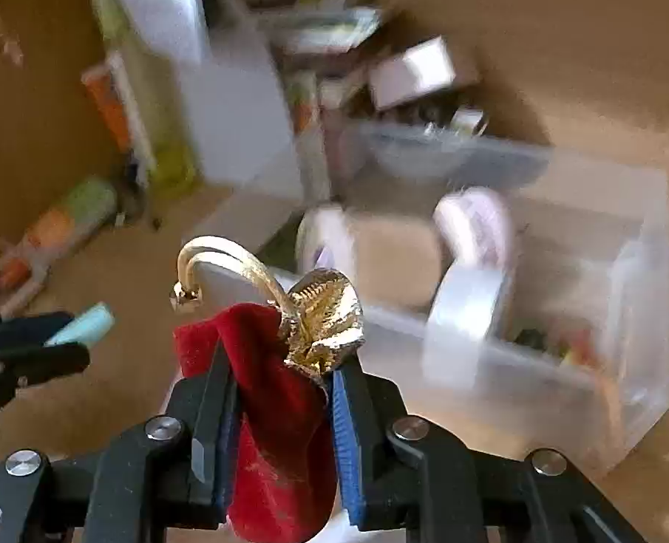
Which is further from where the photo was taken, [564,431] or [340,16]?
[340,16]

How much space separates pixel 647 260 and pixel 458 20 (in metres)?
0.246

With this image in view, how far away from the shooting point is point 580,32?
290 mm

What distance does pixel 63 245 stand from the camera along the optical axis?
381mm

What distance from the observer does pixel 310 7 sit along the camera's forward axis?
0.339m

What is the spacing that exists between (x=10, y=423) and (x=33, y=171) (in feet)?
0.851

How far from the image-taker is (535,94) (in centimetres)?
34.7

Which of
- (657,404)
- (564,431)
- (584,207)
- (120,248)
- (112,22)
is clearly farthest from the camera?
(120,248)

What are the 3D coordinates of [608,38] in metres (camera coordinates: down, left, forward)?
(-0.175, -0.224, 0.280)

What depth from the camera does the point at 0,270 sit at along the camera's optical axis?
36.4cm

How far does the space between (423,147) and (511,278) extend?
137 millimetres

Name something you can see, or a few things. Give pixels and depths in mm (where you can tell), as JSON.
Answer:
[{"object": "clear plastic bin", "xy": [636, 270]}, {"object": "tube", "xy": [81, 324], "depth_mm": 218}, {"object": "red velvet pouch", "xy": [277, 440], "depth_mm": 103}]

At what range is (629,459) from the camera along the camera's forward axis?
0.191 metres

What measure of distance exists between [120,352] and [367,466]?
0.271 metres

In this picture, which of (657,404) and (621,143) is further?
(621,143)

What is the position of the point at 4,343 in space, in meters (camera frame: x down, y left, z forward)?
(0.044, 0.176, 0.199)

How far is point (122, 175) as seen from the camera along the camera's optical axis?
1.536 feet

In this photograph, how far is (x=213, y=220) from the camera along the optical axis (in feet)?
0.880
